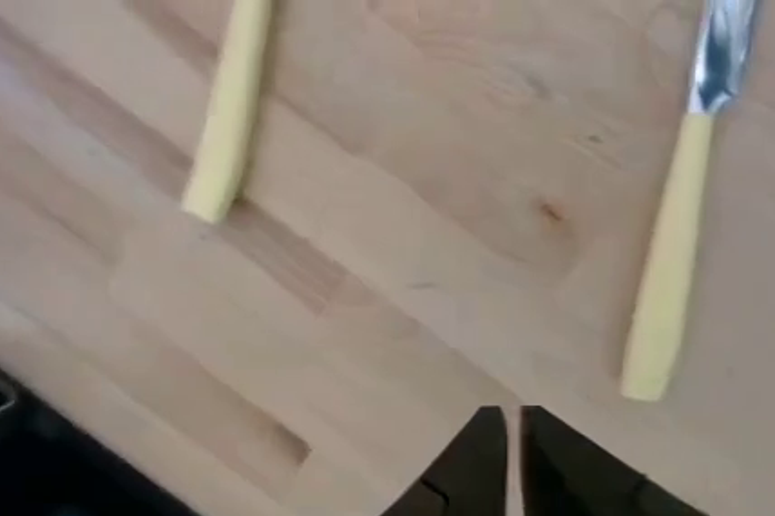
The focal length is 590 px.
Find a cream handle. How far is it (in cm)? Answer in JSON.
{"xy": [663, 292], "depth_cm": 22.9}
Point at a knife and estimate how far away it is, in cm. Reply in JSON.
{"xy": [672, 236], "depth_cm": 22.0}
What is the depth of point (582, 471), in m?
0.076
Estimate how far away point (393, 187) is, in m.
0.242
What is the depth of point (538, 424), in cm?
9.7
